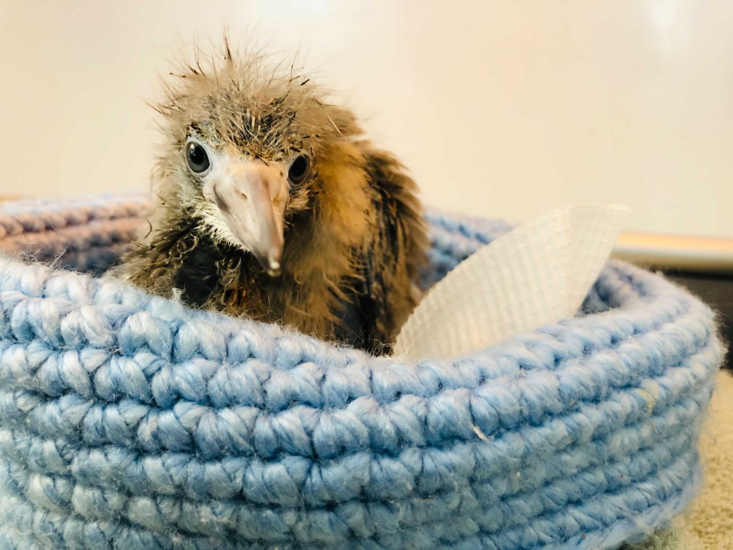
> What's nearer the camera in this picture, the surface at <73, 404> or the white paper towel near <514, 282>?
The surface at <73, 404>.
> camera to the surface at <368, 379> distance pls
The depth is 209 mm.
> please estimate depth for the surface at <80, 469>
About 208 mm from the camera.
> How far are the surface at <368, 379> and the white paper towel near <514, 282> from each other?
That's roughly 101 mm.
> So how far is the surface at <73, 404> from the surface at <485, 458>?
Close to 102 mm.
